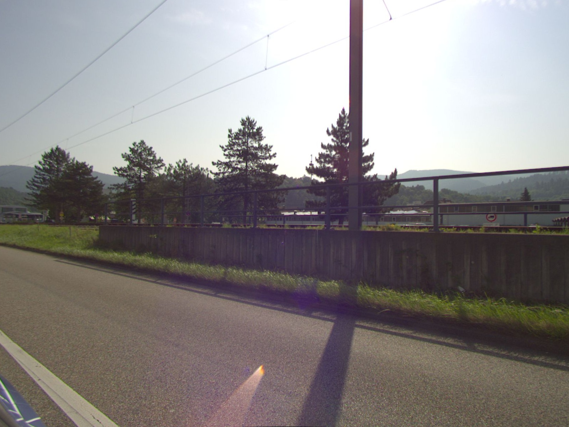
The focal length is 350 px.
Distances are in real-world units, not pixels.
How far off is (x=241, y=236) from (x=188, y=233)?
98.9 inches

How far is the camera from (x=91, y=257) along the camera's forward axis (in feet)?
40.7

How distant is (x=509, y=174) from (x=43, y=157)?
8860 cm

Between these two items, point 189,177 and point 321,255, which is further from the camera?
point 189,177

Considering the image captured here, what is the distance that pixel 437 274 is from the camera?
624 centimetres

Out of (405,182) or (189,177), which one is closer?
(405,182)

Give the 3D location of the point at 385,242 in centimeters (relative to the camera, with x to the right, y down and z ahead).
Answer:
(196, 55, 689)

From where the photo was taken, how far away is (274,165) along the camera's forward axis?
113 feet

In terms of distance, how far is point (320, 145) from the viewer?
30243mm

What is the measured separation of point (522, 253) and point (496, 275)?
52cm

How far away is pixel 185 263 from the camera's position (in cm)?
991

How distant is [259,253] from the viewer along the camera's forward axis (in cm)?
907

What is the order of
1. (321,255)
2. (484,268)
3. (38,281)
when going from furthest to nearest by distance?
(38,281)
(321,255)
(484,268)

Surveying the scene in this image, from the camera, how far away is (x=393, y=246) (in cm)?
678

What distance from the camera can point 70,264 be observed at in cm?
1223

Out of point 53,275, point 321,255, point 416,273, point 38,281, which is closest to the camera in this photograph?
point 416,273

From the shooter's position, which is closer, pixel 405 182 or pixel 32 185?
pixel 405 182

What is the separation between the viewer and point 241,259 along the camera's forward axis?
953 centimetres

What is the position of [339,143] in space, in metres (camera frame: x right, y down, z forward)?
(4.58, -5.63, 29.36)

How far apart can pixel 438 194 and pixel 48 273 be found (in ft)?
35.2

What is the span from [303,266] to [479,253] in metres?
3.63

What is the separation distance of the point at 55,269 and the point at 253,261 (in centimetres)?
672

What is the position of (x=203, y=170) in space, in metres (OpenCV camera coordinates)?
(-10.14, -5.25, 44.36)
